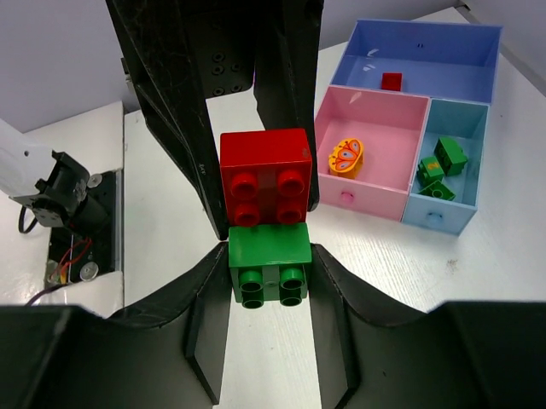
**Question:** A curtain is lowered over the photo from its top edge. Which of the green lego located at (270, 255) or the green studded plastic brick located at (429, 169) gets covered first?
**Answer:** The green studded plastic brick

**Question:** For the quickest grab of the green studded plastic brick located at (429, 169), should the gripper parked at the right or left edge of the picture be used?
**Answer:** Right

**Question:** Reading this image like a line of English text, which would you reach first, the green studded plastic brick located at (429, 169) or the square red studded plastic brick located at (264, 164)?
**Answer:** The square red studded plastic brick

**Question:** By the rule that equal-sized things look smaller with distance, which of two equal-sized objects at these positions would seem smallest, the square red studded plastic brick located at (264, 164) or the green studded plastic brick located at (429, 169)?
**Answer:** The green studded plastic brick

